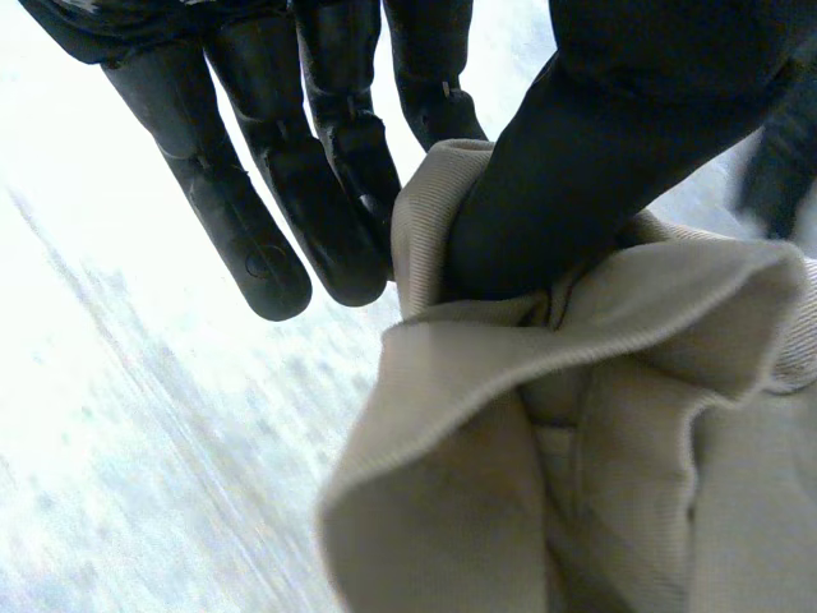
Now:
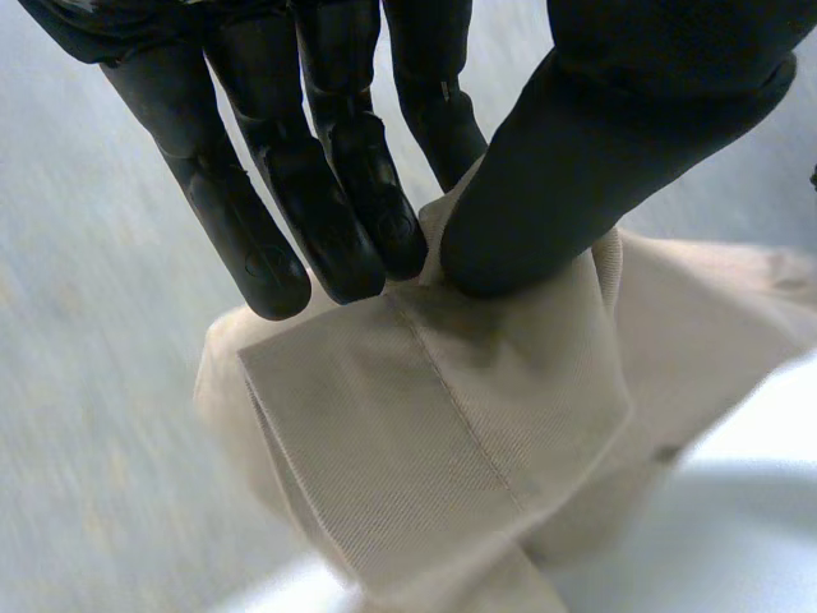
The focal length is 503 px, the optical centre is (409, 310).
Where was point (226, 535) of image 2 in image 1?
out of view
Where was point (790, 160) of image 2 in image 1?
[726, 228]
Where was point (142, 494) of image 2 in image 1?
out of view
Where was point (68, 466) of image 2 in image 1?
out of view
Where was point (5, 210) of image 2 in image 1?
out of view
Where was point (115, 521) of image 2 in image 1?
out of view
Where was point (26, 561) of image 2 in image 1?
out of view
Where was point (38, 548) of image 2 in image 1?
out of view
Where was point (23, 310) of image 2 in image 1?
out of view
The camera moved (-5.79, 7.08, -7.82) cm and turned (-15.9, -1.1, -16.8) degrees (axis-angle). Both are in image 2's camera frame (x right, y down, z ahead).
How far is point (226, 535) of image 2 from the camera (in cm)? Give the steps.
In image 1: out of view, so can't triangulate
Depth by eye ≈ 59.3 cm
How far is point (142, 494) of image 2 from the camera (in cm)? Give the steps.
In image 1: out of view, so can't triangulate
Depth by eye ≈ 56.8 cm
